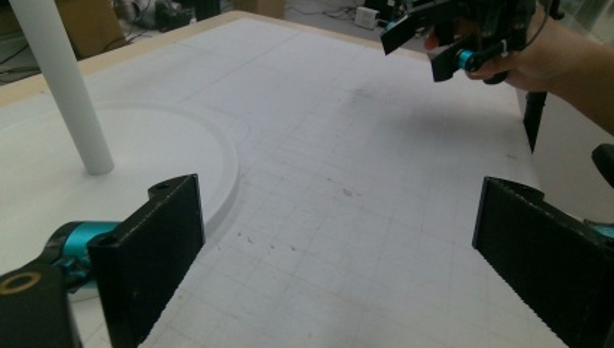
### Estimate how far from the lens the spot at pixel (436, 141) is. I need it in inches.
Approx. 13.4 inches

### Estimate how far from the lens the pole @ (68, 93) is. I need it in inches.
Approx. 7.5 inches

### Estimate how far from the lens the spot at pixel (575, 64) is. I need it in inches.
Approx. 12.3 inches

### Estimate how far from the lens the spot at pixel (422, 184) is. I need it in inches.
Approx. 11.1 inches

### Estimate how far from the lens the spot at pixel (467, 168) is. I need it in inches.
Approx. 12.1 inches

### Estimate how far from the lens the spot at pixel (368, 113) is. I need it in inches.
Approx. 14.7 inches

